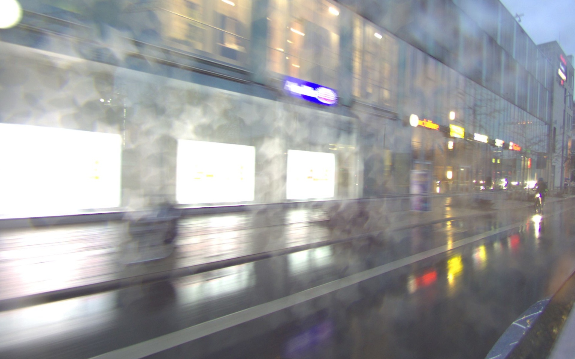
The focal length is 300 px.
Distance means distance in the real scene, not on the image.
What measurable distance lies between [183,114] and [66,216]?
4.61 m

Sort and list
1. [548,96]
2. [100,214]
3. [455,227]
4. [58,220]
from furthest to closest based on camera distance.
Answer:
[548,96]
[455,227]
[100,214]
[58,220]

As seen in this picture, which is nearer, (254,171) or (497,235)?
(497,235)

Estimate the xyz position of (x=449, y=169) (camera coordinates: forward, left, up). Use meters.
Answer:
(21.49, -11.95, 0.47)

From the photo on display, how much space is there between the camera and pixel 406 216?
11163 mm

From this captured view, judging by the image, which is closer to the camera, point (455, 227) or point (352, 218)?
point (352, 218)

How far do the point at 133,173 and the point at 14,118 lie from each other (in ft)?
10.3

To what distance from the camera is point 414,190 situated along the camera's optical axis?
12.1 meters

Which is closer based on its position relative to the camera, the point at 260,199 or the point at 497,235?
the point at 497,235

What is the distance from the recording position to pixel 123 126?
829cm

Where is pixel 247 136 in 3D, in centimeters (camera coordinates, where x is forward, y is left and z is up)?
(1099, 133, 140)

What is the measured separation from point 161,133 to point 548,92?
51139mm

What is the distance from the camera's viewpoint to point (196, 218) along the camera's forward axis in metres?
8.81

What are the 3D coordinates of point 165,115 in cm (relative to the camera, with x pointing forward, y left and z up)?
(912, 363, 178)

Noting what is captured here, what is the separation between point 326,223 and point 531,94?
39.4 meters

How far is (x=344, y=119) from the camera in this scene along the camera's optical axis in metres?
8.63

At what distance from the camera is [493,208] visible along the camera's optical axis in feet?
48.9

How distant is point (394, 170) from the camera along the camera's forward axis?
1704 centimetres

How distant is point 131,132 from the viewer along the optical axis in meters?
8.46

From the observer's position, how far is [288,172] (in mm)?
12106

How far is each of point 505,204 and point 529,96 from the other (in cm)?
2556

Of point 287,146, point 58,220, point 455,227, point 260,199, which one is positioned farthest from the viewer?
point 287,146

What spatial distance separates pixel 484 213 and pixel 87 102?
15334 millimetres
